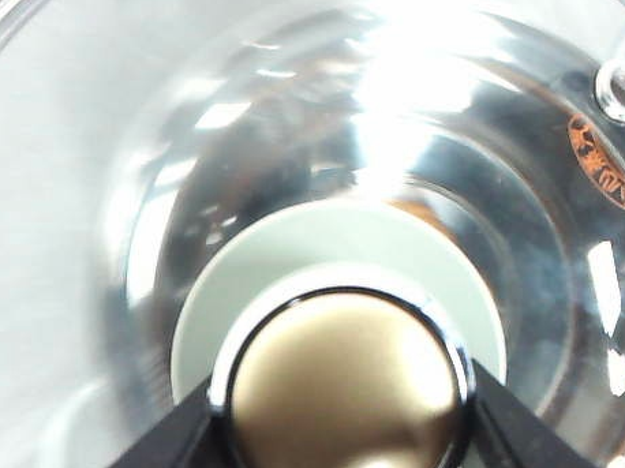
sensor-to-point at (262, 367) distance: 10.2 cm
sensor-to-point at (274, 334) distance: 10.2 cm
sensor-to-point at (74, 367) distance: 37.5 cm
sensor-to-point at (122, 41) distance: 39.3 cm
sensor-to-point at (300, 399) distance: 10.1 cm
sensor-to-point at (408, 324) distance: 10.2 cm
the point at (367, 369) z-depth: 10.1 cm
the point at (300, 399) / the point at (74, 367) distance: 31.0 cm
